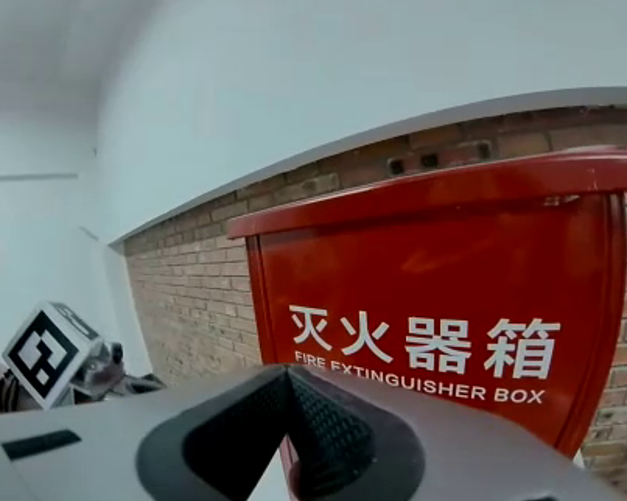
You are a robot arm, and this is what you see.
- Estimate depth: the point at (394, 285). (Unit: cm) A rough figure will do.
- Close to 17 cm.
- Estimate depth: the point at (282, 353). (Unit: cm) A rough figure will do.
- About 26 cm from the camera.
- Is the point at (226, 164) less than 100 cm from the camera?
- yes
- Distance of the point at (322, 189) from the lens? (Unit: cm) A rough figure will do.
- Close to 65 cm.
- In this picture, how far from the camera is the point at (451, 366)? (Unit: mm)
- That's 153 mm.
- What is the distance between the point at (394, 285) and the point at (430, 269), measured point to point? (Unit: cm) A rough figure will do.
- Looks like 3 cm.
